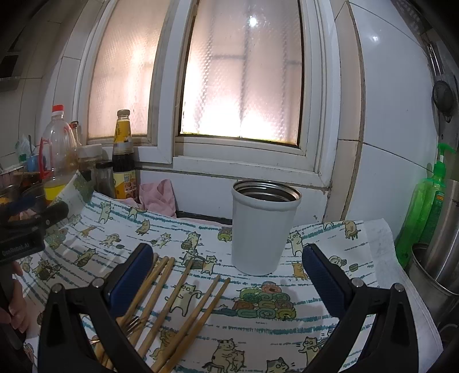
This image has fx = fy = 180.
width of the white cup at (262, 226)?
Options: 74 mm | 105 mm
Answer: 74 mm
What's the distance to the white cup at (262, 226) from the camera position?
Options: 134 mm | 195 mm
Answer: 195 mm
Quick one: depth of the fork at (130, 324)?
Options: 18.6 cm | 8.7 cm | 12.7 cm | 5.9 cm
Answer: 12.7 cm
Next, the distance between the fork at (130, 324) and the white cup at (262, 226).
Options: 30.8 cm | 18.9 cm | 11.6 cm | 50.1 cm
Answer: 18.9 cm
